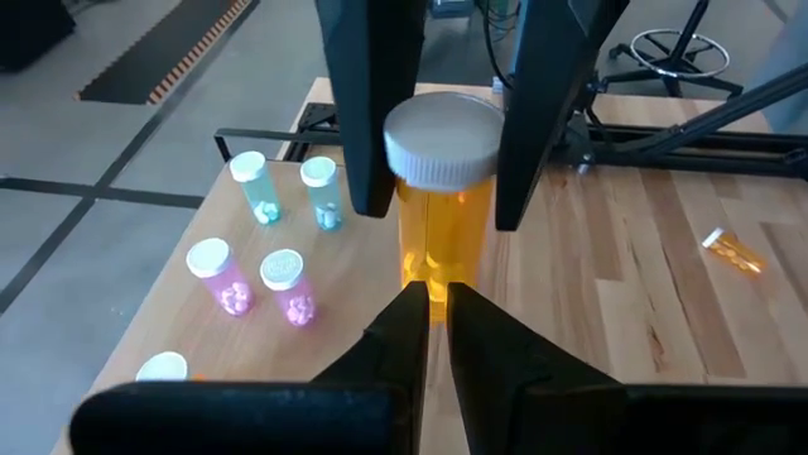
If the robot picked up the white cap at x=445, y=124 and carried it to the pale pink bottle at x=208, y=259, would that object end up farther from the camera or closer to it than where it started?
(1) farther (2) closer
(1) farther

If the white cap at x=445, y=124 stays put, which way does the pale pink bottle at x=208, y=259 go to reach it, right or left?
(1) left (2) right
(2) right

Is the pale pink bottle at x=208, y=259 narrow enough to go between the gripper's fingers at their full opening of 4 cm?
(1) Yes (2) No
(1) Yes

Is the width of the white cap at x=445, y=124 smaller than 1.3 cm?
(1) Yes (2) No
(2) No

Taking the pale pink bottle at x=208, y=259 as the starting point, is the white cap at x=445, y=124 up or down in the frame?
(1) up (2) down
(1) up

